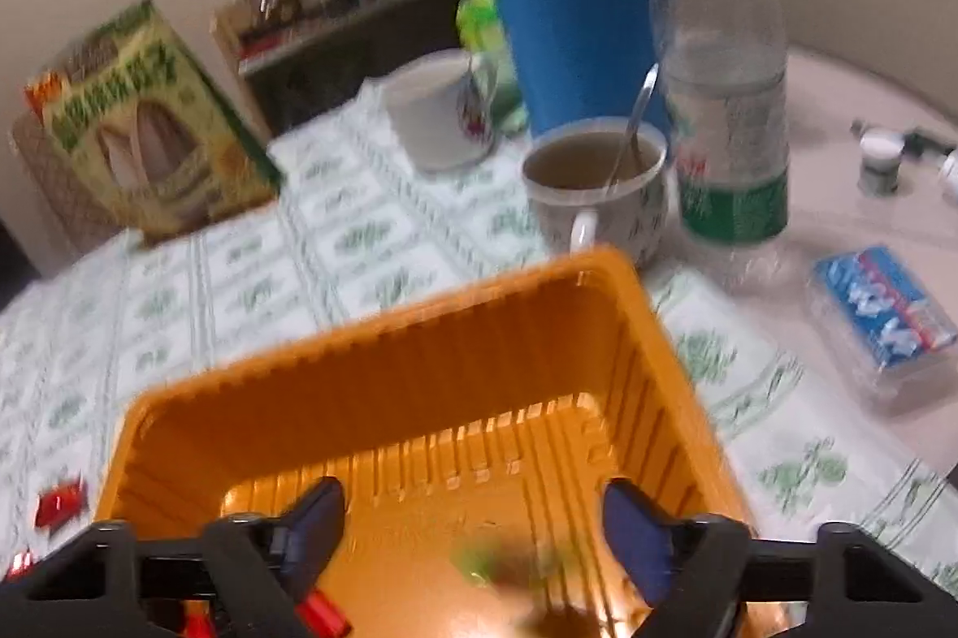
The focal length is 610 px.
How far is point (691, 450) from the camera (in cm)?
18.9
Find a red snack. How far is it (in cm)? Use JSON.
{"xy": [62, 502], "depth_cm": 34.0}
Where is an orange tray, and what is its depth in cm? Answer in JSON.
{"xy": [486, 411], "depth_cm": 30.2}
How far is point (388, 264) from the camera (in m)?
0.437
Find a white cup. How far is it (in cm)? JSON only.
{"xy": [436, 99], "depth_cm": 45.8}
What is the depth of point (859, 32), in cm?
68.0
